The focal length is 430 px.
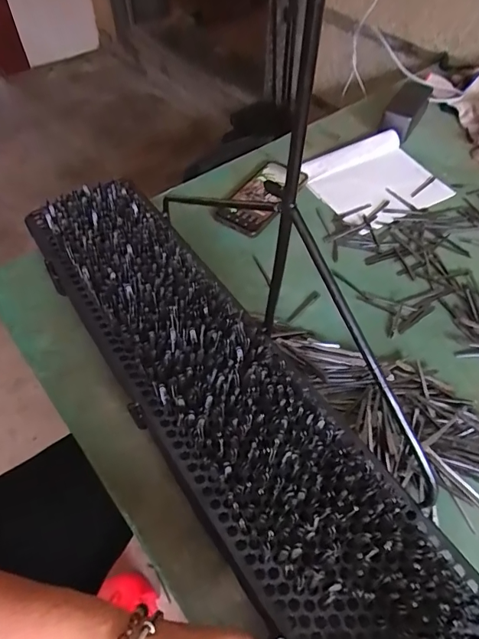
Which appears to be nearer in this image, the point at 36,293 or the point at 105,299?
the point at 105,299

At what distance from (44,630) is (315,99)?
57.01 inches

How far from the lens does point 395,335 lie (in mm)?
525

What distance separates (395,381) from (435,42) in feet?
3.10

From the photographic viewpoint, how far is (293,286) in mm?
579

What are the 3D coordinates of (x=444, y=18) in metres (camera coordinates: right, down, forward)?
(0.456, -0.670, 0.969)

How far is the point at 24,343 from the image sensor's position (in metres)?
0.53

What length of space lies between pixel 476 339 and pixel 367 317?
129 millimetres

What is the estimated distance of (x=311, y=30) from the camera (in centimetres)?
115.0

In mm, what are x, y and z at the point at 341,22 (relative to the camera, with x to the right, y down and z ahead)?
(271, -786, 1152)

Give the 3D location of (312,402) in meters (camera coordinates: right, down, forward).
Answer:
(0.065, 0.073, 0.384)

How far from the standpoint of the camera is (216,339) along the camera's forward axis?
41.9 cm

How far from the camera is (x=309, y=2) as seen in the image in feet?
3.51

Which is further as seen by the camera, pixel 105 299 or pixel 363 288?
pixel 363 288

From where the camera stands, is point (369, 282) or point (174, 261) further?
point (369, 282)

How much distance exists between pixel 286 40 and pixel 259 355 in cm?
107.8

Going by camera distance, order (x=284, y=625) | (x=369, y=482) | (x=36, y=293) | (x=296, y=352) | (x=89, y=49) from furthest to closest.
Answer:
(x=89, y=49) → (x=36, y=293) → (x=296, y=352) → (x=369, y=482) → (x=284, y=625)

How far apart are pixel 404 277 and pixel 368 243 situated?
76 mm

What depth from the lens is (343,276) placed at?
1.914 ft

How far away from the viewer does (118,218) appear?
0.52 meters

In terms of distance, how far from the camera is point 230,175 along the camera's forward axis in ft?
2.41

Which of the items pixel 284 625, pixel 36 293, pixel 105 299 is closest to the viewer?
pixel 284 625

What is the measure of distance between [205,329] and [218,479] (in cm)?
14.0
